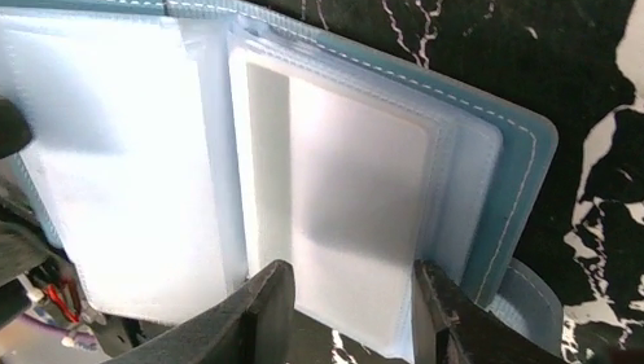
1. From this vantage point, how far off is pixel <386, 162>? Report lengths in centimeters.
13.1 centimeters
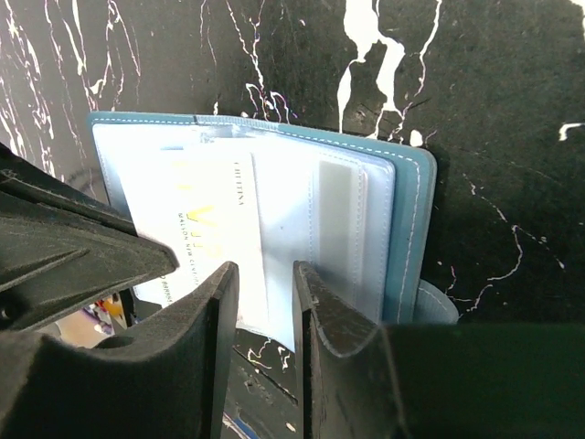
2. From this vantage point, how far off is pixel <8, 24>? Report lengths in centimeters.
31.4 centimeters
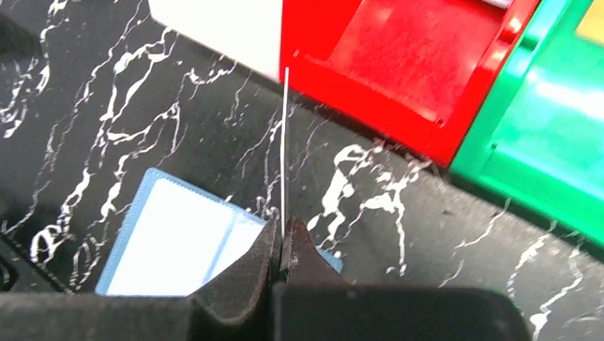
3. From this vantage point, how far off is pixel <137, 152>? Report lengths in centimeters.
33.1 centimeters
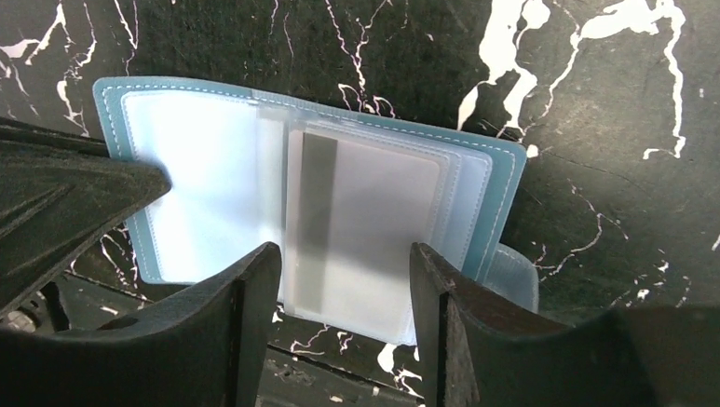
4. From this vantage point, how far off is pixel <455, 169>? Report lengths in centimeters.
13.6 centimeters
